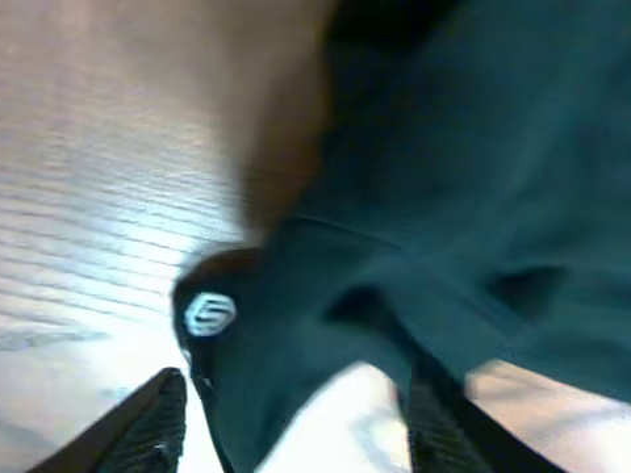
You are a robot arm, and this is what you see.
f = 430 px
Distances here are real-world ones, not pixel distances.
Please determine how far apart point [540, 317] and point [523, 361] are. About 1 inch, straight-line.
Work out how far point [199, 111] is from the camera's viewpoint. It's 7 inches away.
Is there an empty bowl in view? No
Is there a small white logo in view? Yes
